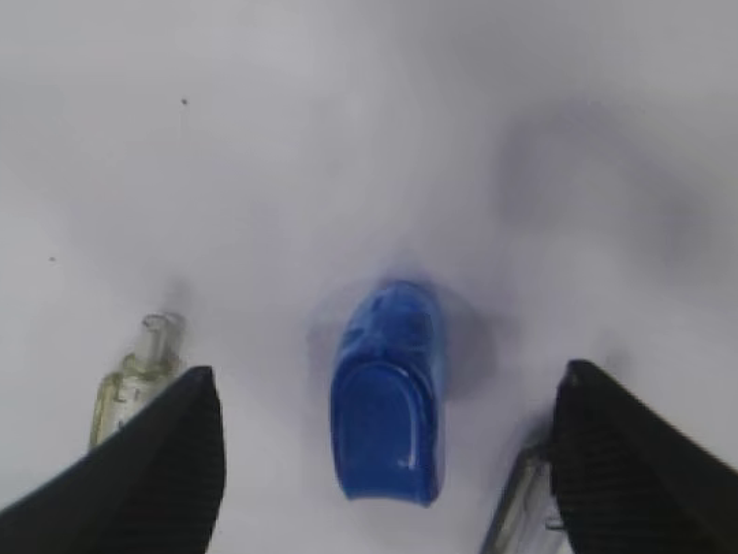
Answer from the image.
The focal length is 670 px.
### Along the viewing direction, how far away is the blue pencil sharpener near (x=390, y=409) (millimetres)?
Around 115 millimetres.

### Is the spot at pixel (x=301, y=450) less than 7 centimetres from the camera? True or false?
False

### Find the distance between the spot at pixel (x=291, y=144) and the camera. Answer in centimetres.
About 13.9 centimetres from the camera.

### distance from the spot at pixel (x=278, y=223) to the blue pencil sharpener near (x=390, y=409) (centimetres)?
About 5.1 centimetres, straight-line.

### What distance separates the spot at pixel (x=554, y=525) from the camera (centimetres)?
Maybe 14.5 centimetres.

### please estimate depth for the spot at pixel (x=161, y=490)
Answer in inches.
I'd estimate 3.7 inches.

